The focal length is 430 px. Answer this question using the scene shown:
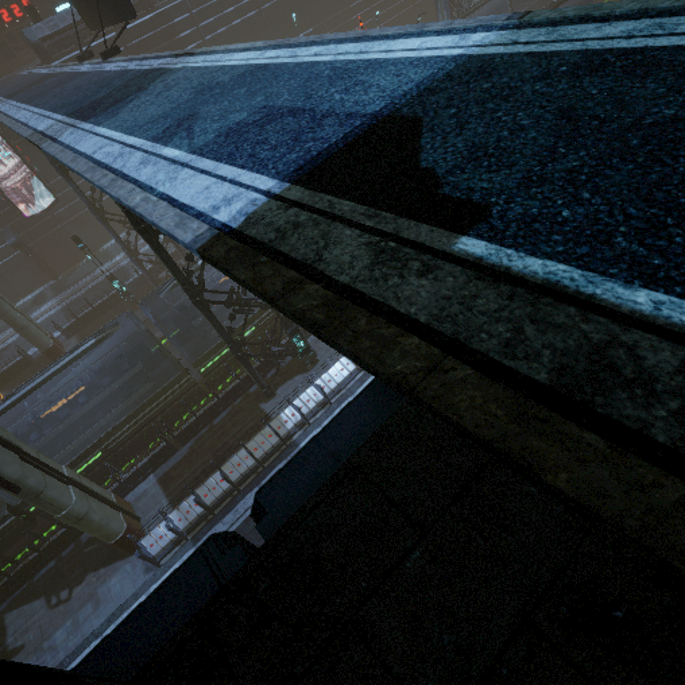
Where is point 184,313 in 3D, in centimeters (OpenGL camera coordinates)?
(-727, 135, -1986)

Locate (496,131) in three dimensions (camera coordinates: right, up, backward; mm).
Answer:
(1275, 1748, -3542)

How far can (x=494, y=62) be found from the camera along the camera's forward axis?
4534 mm

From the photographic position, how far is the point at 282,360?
61.0ft

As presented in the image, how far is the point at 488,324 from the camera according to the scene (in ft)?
7.36

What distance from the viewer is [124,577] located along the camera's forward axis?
15.6 metres

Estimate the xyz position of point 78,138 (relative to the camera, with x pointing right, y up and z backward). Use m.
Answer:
(-5.41, 4.20, -8.87)

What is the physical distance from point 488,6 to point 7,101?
32.9 m

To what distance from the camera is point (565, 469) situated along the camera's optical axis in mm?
1624

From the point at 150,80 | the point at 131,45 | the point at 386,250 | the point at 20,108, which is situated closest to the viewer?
the point at 386,250

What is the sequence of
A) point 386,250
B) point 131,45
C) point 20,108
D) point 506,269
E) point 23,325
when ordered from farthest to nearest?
point 131,45 > point 23,325 > point 20,108 > point 386,250 > point 506,269

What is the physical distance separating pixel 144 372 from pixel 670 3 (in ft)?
66.6

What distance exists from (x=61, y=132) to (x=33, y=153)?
2854 cm

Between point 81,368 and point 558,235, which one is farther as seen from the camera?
point 81,368

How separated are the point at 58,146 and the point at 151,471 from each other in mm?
13610

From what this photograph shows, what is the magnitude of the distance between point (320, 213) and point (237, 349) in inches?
544

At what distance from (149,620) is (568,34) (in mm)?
5988

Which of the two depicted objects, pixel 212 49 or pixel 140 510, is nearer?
pixel 212 49

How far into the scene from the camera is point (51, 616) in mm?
15528

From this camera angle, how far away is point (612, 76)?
3.54 metres

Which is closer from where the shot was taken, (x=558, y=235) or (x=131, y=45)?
(x=558, y=235)

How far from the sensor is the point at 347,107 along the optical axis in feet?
16.6

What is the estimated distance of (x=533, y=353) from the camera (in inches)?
80.7
